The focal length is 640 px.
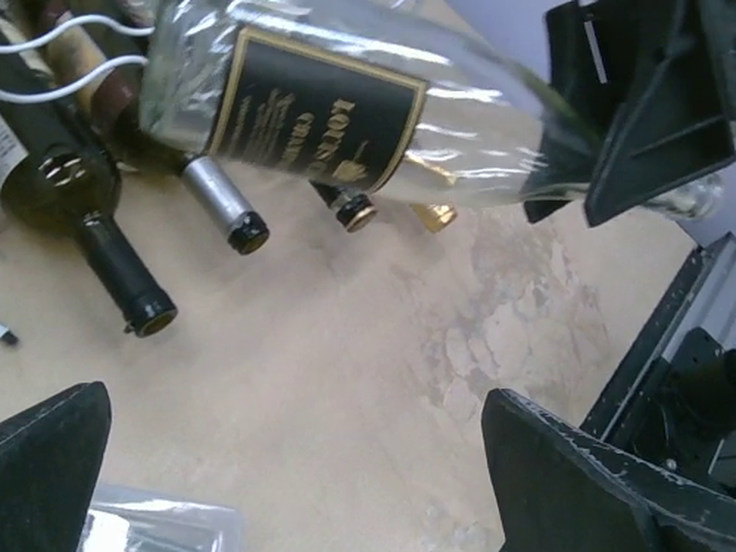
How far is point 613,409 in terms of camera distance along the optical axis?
0.568 metres

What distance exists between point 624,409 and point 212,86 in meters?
0.478

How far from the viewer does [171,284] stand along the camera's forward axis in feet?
1.445

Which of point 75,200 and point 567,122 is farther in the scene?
point 75,200

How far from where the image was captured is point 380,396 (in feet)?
1.537

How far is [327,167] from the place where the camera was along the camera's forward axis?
272mm

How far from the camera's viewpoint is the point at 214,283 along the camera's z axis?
455 mm

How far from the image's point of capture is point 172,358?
0.412 metres

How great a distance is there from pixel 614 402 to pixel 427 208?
0.241 meters

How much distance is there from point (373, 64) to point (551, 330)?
1.281ft

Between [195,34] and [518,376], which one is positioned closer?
[195,34]

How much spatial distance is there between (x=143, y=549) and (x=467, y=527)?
0.725 ft

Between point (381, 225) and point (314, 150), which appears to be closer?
point (314, 150)

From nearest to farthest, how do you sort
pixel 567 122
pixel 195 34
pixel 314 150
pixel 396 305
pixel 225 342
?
pixel 195 34
pixel 314 150
pixel 567 122
pixel 225 342
pixel 396 305

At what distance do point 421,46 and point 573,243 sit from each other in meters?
0.443

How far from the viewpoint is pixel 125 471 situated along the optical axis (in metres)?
0.362

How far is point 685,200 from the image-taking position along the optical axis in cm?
34.9

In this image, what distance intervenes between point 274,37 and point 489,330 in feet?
1.199

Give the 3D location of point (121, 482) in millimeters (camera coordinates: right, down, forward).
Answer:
(-145, 121, 358)

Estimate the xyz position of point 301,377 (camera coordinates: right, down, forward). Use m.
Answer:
(-0.048, 0.072, 0.447)

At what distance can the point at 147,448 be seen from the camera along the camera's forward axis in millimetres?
375

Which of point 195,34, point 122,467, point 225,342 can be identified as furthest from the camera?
point 225,342

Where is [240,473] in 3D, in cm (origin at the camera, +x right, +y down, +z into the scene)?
(-8.1, 12.5, 39.3)
